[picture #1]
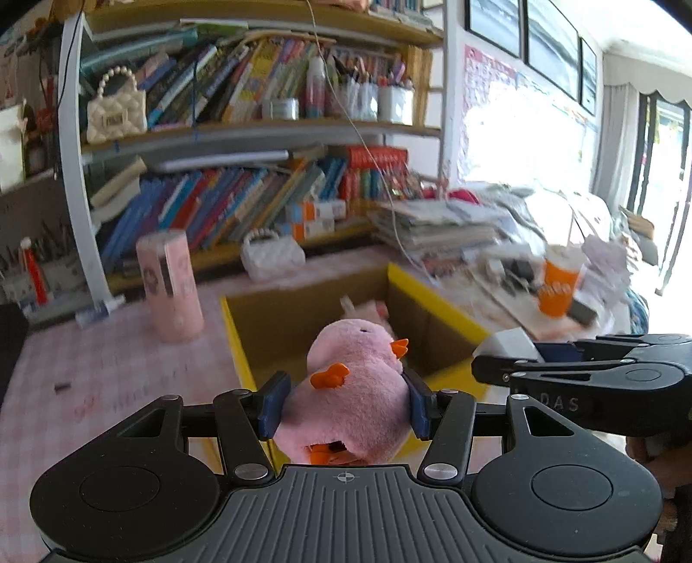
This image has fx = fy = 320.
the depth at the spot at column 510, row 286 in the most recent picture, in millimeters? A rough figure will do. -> 633 mm
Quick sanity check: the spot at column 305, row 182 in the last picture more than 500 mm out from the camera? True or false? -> true
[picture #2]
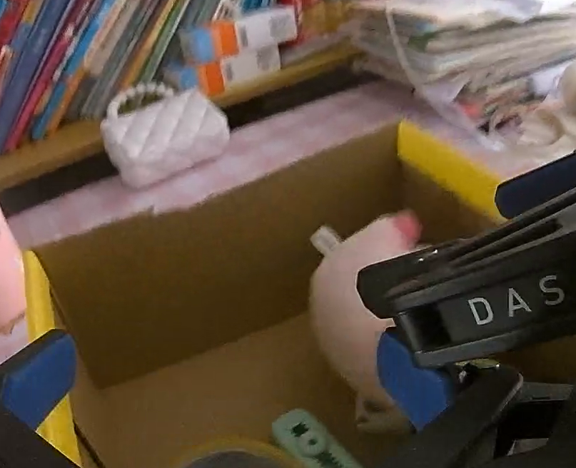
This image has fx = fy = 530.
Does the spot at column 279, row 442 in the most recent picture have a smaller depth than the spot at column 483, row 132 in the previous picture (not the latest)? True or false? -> true
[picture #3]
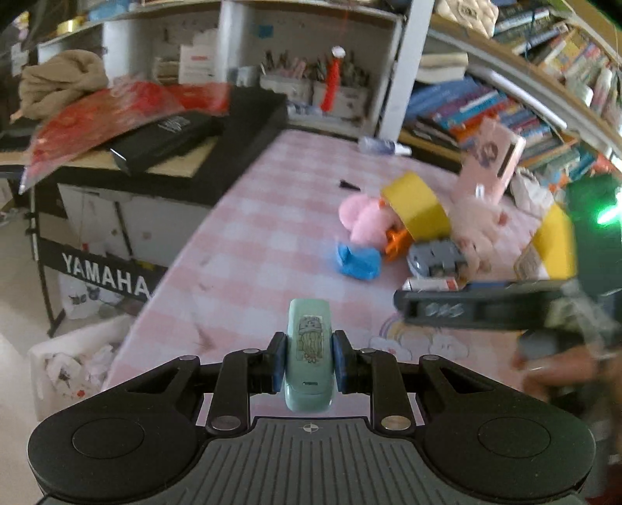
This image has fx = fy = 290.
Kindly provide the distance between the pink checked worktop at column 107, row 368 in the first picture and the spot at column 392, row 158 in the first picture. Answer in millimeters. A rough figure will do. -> 896 mm
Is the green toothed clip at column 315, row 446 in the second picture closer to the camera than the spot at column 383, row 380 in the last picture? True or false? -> false
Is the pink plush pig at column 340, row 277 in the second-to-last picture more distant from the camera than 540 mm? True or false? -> false
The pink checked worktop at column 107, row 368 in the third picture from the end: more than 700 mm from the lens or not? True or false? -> false
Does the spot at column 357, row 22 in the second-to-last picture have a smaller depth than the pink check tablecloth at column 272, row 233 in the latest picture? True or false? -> false
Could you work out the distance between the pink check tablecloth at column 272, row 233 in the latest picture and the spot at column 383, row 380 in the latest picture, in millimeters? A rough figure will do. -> 248 mm
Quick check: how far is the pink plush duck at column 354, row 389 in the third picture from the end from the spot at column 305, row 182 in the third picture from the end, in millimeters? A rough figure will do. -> 743 mm
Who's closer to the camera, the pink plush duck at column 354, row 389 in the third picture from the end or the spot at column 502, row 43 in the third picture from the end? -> the pink plush duck at column 354, row 389 in the third picture from the end
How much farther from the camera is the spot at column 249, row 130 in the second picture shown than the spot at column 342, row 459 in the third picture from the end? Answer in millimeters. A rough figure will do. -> 531 mm
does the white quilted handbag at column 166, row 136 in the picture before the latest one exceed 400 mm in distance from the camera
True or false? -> true
